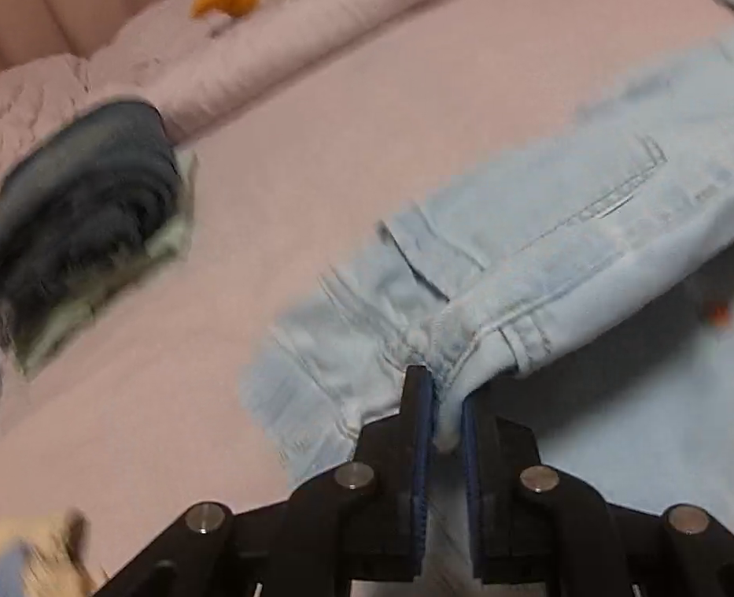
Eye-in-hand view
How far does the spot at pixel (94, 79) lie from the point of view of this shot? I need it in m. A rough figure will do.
around 0.78m
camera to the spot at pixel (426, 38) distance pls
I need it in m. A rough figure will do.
around 0.46m
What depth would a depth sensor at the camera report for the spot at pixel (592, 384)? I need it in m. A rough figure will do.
around 0.16m
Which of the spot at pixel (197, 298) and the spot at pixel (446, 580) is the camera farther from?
the spot at pixel (197, 298)
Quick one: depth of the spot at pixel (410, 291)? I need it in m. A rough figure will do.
around 0.17m
